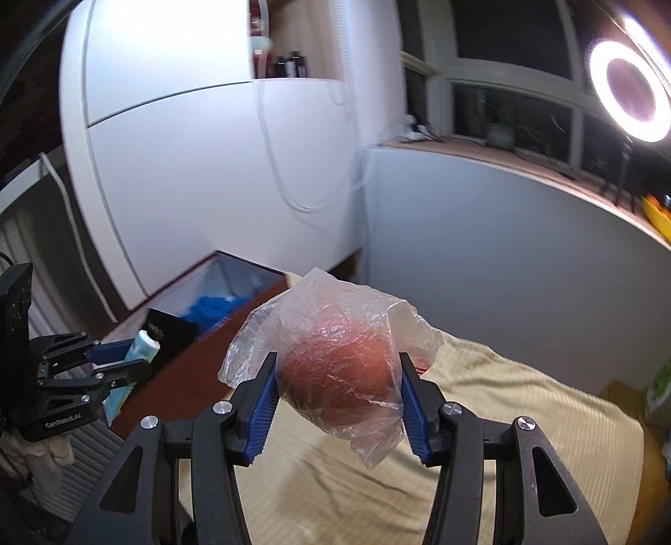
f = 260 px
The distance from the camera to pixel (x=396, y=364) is 9.2 centimetres.
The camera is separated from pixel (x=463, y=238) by 59.7 centimetres.
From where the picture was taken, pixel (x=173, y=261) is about 38.1 centimetres away.
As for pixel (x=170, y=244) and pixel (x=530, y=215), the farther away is pixel (x=530, y=215).
